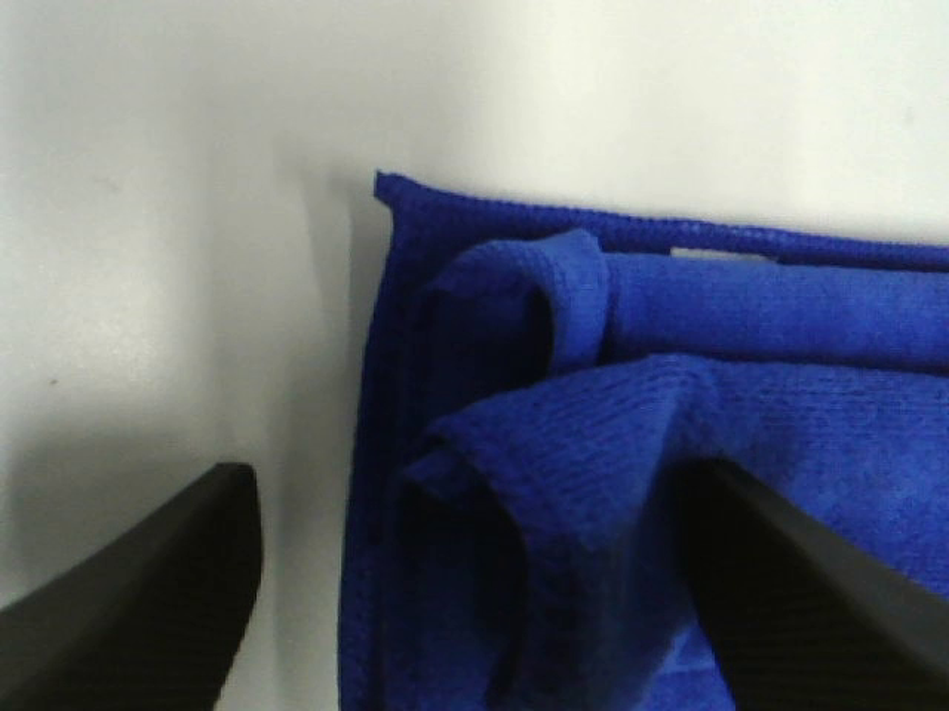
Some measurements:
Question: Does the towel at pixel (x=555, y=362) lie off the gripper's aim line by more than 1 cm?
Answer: Yes

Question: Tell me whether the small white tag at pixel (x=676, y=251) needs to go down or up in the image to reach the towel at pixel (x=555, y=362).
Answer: Down

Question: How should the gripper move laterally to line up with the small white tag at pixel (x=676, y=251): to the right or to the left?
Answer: Right

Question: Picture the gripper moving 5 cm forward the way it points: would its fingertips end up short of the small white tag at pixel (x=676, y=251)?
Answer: No

